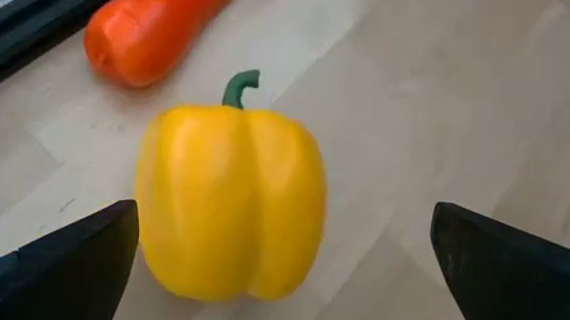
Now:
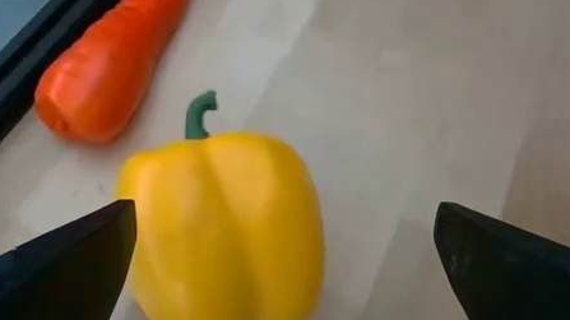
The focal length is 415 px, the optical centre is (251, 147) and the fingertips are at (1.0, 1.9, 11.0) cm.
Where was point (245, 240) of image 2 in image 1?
[262, 209]
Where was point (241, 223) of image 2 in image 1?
[263, 192]
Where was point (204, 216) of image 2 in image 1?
[232, 178]
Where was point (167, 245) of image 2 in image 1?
[191, 198]
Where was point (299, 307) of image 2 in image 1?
[285, 283]
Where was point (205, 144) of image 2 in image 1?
[247, 115]
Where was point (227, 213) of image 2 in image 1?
[253, 180]
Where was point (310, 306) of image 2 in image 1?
[294, 285]
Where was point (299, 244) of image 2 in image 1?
[303, 227]
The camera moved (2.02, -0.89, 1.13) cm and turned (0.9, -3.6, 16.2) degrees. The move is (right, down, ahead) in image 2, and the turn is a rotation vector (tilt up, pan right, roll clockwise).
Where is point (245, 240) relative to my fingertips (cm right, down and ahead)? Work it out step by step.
In image 1: (262, 209)
Lens distortion: small
With the camera's turn undone = (262, 209) rotated by (-0.9, 3.6, -16.2) degrees = (306, 207)
Disparity in x = 306 − 245 = 61 px
Pixels from centre = 306 − 251 = 55 px
Depth = (focal length × move right − pixels from centre × move ahead) / disparity = (415 × 2.02 − 55 × 1.13) / 61 = (838.3 − 62.15) / 61 = 776.15 / 61 = 12.7 cm
Right of the camera = (x − centre x) × depth / focal length = (245 − 251) × 12.7 / 415 = -0.2 cm
Down from the camera = (y − centre y) × depth / focal length = (240 − 147) × 12.7 / 415 = 2.8 cm
From the fingertips = (right, down, depth) − fingertips = (-0.2, 2.8, 12.7) − (1.0, 1.9, 11.0) = (-1.2, 0.9, 1.7) cm
Is that point where the fingertips would close? maybe
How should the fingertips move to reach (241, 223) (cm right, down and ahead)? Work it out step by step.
In image 1: (263, 192)
Lens distortion: small
With the camera's turn undone = (263, 192) rotated by (-0.9, 3.6, -16.2) degrees = (302, 190)
Disparity in x = 302 − 241 = 61 px
Pixels from centre = 302 − 251 = 51 px
Depth = (focal length × move right − pixels from centre × move ahead) / disparity = (415 × 2.02 − 51 × 1.13) / 61 = (838.3 − 57.63) / 61 = 780.67 / 61 = 12.8 cm
Right of the camera = (x − centre x) × depth / focal length = (241 − 251) × 12.8 / 415 = -0.3 cm
Down from the camera = (y − centre y) × depth / focal length = (223 − 147) × 12.8 / 415 = 2.3 cm
From the fingertips = (right, down, depth) − fingertips = (-0.3, 2.3, 12.8) − (1.0, 1.9, 11.0) = (-1.3, 0.4, 1.8) cm
Is that point where the fingertips would close? no
